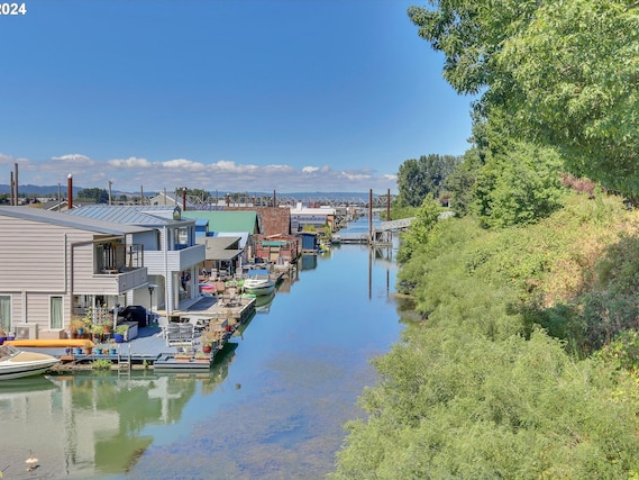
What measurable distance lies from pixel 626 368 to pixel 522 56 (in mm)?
5443

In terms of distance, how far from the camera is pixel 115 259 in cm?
2470

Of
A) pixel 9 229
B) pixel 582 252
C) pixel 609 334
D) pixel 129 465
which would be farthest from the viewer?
pixel 9 229

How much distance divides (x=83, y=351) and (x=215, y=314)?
791 centimetres

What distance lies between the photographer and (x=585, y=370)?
7.94m

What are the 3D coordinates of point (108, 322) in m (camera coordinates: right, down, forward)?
(-8.42, 3.28, 21.72)

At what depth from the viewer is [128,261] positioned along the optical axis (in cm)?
2618

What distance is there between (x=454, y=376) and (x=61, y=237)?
59.6 feet

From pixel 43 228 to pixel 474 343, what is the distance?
59.9 feet

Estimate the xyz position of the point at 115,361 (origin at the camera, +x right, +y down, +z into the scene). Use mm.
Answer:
(-7483, 4446, 19924)

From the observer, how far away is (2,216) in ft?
71.6

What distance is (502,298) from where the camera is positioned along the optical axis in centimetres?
1407

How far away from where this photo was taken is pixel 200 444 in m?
14.2

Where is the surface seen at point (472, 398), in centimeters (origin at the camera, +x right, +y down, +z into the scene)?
(227, 235, 792)

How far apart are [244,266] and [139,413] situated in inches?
1141

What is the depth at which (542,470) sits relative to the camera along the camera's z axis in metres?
6.01

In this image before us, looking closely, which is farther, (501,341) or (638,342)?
(501,341)

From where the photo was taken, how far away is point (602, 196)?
79.0ft

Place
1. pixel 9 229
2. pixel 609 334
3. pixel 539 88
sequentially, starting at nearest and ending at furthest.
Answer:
1. pixel 539 88
2. pixel 609 334
3. pixel 9 229

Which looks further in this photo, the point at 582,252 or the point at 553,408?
the point at 582,252

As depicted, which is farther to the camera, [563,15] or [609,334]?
[609,334]

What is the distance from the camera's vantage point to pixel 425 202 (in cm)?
4116

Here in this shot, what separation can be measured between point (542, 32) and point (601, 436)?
18.0 feet
